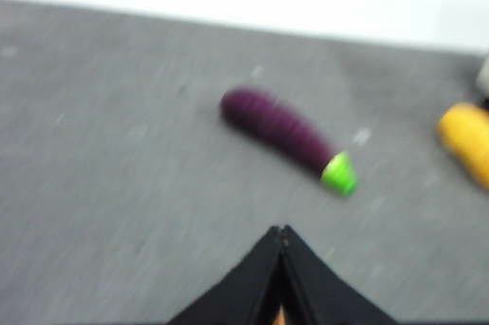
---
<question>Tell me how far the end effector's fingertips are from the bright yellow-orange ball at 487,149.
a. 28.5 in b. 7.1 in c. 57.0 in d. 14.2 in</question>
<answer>d.</answer>
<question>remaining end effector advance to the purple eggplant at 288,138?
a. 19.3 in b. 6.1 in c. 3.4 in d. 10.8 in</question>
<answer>d.</answer>
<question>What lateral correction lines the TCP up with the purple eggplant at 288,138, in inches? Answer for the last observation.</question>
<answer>right 0.3 in</answer>
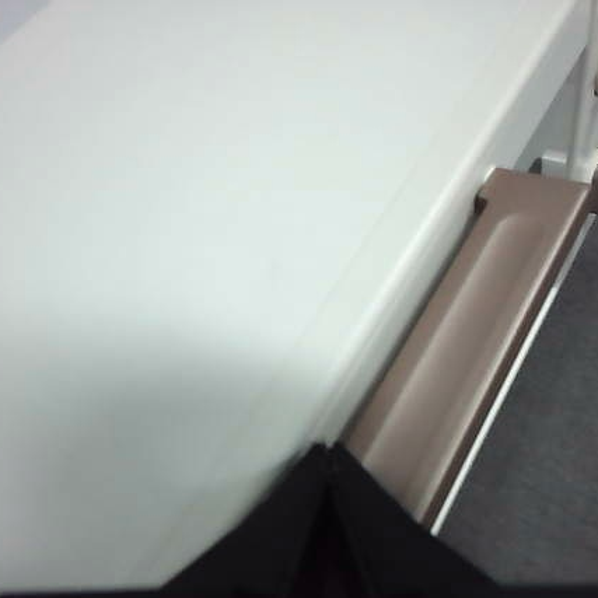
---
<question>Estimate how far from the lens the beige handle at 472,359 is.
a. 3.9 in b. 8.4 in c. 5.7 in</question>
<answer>c.</answer>
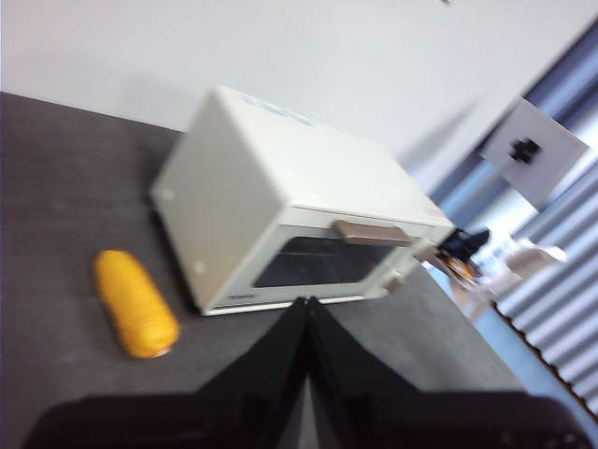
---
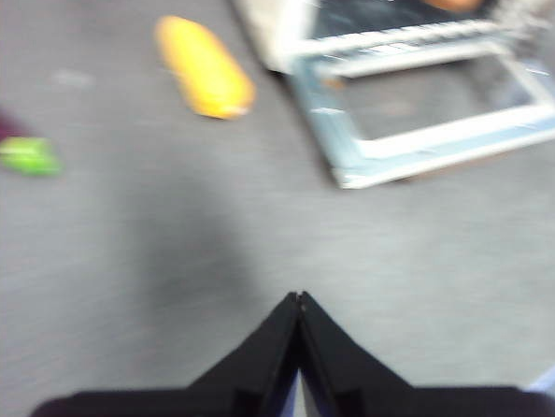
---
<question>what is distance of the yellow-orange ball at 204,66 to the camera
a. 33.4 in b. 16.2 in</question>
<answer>b.</answer>
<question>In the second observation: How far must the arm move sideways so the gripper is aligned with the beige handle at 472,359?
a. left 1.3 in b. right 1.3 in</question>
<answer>b.</answer>
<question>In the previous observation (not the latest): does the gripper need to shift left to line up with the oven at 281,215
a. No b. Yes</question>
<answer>b.</answer>
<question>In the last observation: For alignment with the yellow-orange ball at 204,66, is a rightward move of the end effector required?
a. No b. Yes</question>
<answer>a.</answer>
